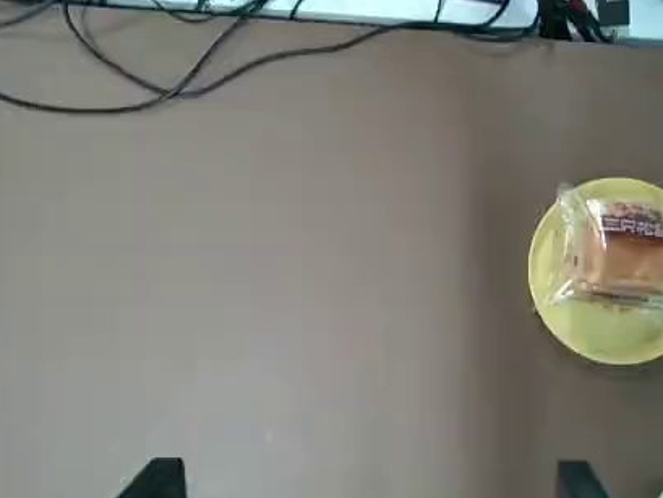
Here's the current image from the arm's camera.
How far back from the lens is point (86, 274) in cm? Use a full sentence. The depth of point (86, 274) is 66 cm.
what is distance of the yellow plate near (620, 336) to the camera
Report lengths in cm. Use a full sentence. Measured from the camera, the yellow plate near (620, 336) is 60 cm away.
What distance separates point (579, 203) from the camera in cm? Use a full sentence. The scene depth at point (579, 203) is 58 cm.
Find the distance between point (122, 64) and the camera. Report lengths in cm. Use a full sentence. From the lens, point (122, 64) is about 68 cm away.
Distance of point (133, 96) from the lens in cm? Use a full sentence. The estimated depth of point (133, 96) from the camera is 68 cm.
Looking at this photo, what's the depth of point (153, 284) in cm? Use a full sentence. The image puts point (153, 284) at a depth of 65 cm.
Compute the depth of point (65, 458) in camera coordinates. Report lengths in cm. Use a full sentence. Point (65, 458) sits 64 cm from the camera.
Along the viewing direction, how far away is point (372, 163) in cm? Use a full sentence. Point (372, 163) has a depth from the camera of 65 cm.
